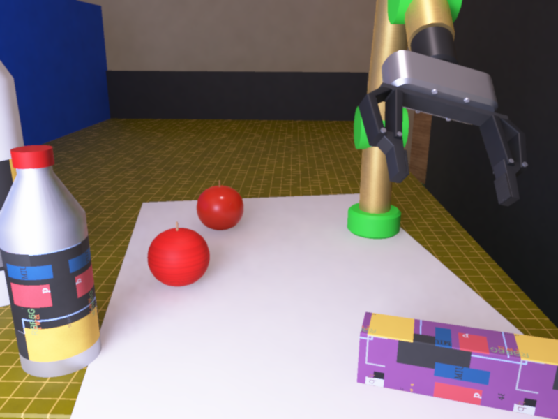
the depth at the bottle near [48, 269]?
roughly 38.6 cm
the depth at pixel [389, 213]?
roughly 72.2 cm
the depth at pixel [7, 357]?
roughly 44.0 cm
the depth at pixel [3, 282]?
roughly 52.2 cm
